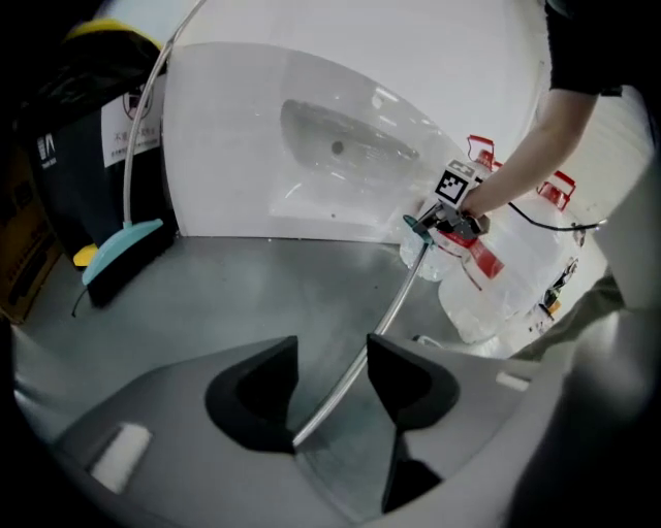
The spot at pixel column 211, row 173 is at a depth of 30 cm.
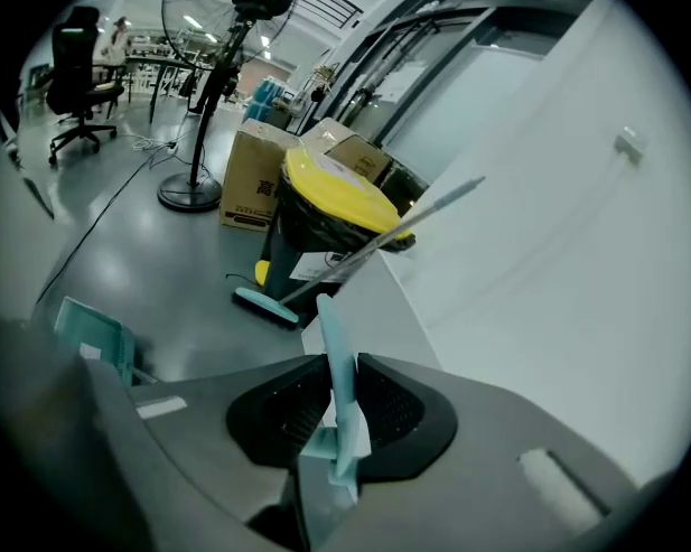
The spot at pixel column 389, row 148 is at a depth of 108 cm.
